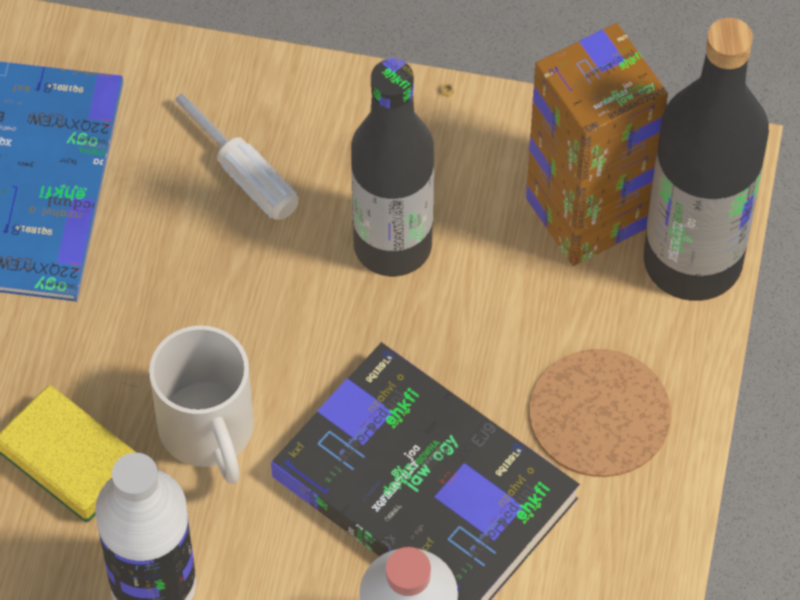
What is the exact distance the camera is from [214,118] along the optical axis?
2438 millimetres

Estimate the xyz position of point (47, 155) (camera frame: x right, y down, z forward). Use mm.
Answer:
(-269, -110, 2411)

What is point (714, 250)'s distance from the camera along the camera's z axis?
229.5 centimetres

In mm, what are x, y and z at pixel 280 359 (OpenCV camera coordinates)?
(-89, 44, 2338)

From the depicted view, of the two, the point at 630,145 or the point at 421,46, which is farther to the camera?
the point at 421,46

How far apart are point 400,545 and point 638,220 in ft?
1.059

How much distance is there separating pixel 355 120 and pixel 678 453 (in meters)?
0.372

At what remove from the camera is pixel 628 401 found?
2.316m

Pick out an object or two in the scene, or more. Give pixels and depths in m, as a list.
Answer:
- screwdriver [247,167]: 2.388 m

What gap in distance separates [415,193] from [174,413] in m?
0.236

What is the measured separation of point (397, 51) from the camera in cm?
329.5

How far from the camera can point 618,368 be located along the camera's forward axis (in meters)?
2.329

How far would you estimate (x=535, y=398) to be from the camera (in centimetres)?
231.7

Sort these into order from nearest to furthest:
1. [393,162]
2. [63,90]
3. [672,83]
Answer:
[393,162] < [63,90] < [672,83]

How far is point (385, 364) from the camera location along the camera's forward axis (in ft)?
7.571

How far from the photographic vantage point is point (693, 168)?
2.200m

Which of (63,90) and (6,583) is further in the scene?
(63,90)

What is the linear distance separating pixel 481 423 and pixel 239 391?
0.601 feet
